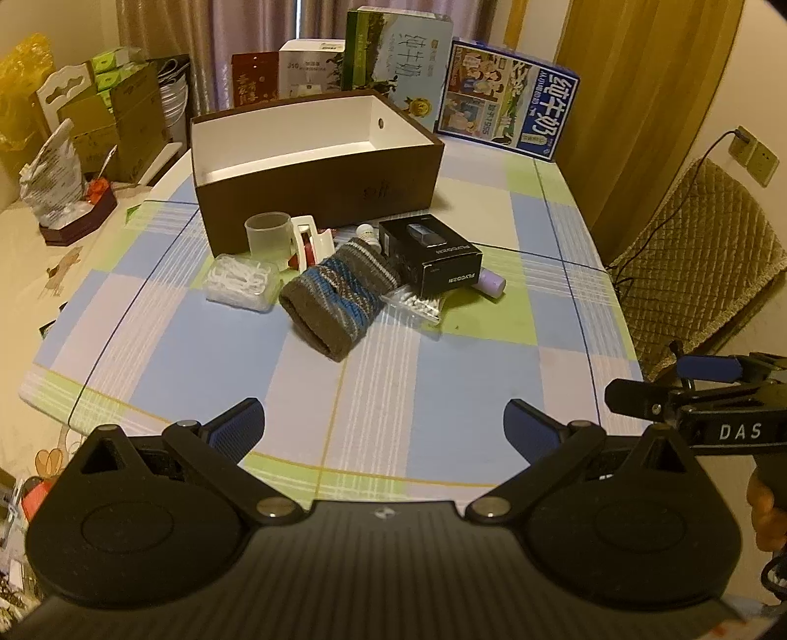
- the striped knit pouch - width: 9.1 cm
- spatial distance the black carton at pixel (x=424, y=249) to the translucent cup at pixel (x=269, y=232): 18.0 cm
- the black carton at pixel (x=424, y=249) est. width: 10.3 cm
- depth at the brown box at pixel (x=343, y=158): 42.8 cm
